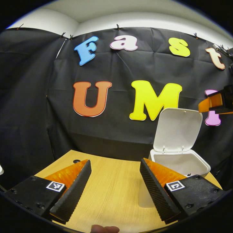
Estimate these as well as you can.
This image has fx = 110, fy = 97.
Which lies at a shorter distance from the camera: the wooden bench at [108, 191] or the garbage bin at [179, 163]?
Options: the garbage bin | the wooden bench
the garbage bin

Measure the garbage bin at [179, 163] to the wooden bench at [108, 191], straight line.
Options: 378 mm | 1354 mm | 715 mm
378 mm

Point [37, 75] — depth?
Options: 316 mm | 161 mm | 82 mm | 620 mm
620 mm

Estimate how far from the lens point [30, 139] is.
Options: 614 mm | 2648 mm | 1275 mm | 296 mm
614 mm

